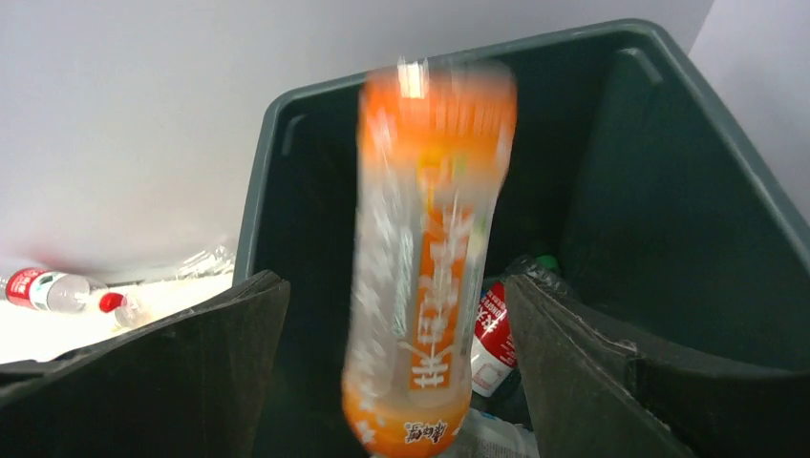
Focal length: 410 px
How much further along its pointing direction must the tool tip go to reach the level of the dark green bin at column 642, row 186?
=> Looks like 127 millimeters.
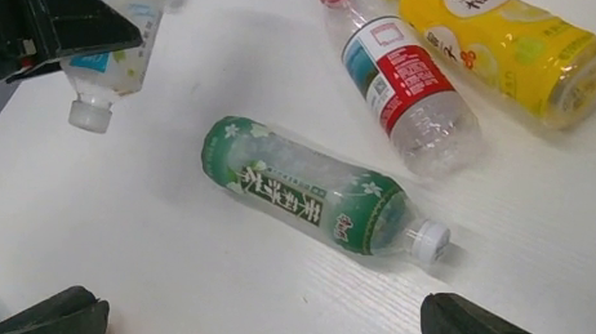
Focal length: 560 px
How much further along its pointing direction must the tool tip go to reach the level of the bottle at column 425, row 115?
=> Looks like 244 millimeters.
